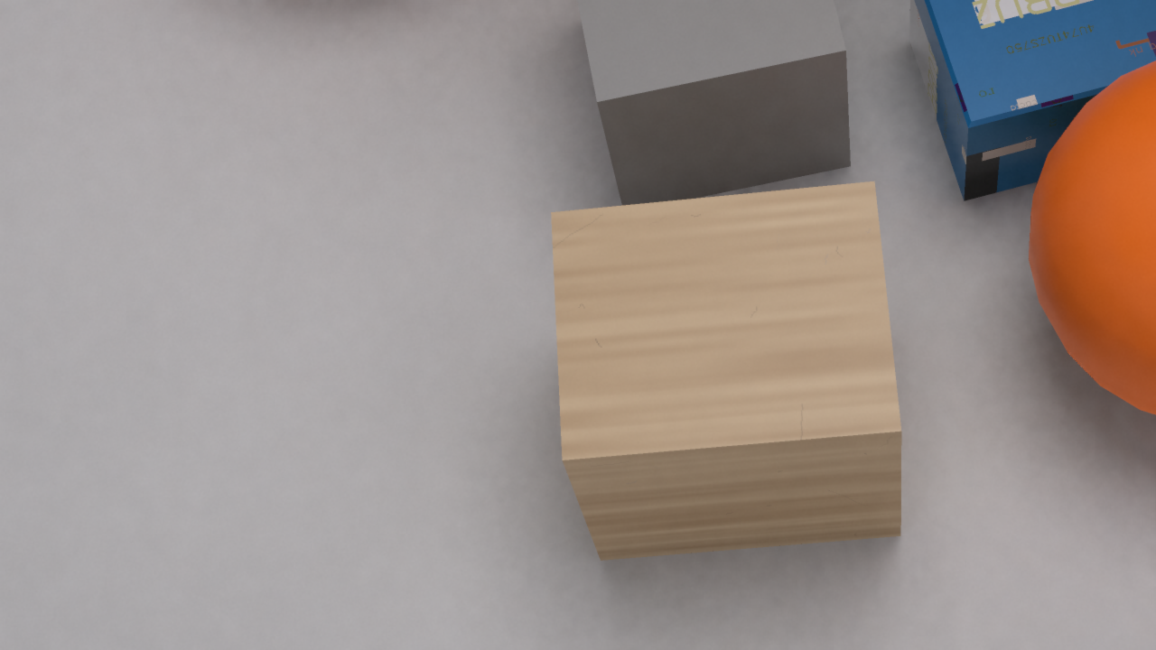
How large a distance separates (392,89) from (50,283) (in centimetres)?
8.4

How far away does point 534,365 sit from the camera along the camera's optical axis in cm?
47.2

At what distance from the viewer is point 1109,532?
1.455 ft

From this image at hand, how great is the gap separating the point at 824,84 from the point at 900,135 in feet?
0.13

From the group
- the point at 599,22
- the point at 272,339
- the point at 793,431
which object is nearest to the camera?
the point at 793,431

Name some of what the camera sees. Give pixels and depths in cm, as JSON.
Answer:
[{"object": "block", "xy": [728, 371], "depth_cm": 40.4}]

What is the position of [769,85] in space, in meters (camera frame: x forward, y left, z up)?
(0.445, -0.036, 0.046)

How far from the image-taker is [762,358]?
405mm

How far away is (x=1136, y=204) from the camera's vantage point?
15.92 inches

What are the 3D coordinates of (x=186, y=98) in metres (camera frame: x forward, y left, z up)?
(0.507, 0.085, 0.049)

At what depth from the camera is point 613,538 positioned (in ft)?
1.45

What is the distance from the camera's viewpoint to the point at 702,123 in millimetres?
454

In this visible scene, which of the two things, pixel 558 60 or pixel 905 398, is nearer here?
pixel 905 398

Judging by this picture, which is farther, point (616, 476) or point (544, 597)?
point (544, 597)

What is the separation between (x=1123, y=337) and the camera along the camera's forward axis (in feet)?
1.35

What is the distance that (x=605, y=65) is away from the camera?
0.44 metres

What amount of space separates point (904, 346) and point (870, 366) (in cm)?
6.4

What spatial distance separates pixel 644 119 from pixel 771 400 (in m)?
0.07
